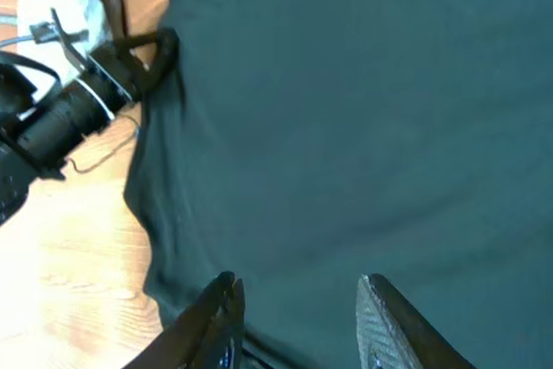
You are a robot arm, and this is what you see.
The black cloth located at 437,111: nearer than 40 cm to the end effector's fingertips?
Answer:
yes
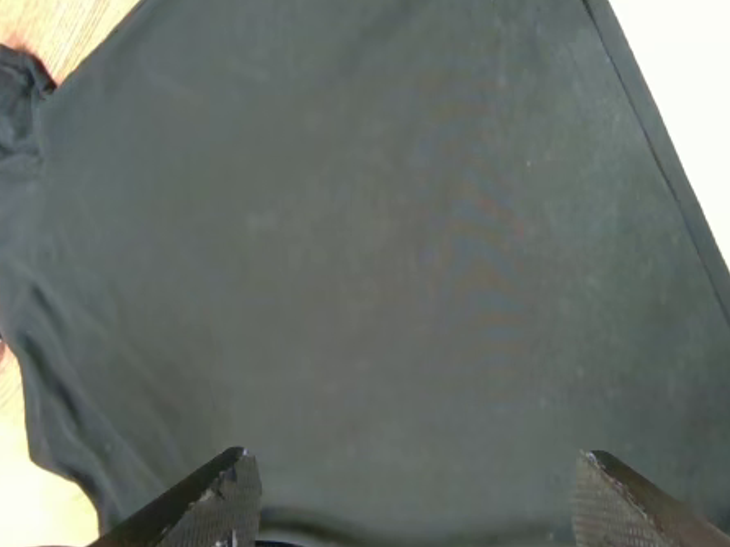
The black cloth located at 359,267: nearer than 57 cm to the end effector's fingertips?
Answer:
yes
